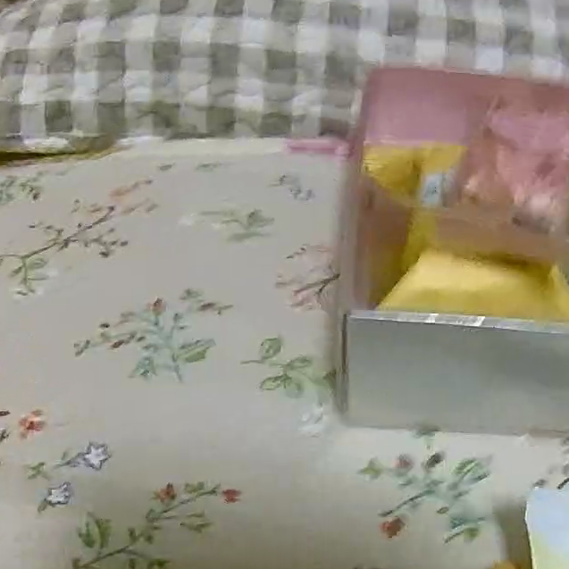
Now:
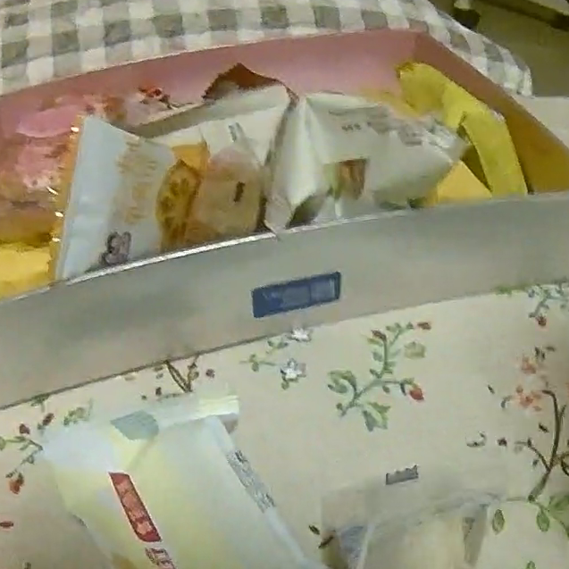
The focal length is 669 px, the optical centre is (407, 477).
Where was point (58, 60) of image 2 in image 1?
[451, 48]
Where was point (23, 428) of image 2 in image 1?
[404, 460]
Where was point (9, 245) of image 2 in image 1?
[446, 252]
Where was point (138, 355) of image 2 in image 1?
[550, 420]
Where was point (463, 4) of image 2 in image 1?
out of view
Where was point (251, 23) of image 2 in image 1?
out of view
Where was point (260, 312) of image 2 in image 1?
out of view
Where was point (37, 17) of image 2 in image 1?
out of view
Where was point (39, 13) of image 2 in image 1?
out of view
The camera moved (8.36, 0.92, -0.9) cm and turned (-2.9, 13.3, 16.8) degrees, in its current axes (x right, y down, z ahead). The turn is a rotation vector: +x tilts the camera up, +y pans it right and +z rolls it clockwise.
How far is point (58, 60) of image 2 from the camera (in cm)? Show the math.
In image 1: (451, 48)
Lens distortion: too large to triangulate
Estimated depth ≈ 27.6 cm
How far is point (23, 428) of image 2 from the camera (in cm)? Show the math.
In image 1: (404, 460)
Lens distortion: too large to triangulate
Estimated depth ≈ 20.3 cm
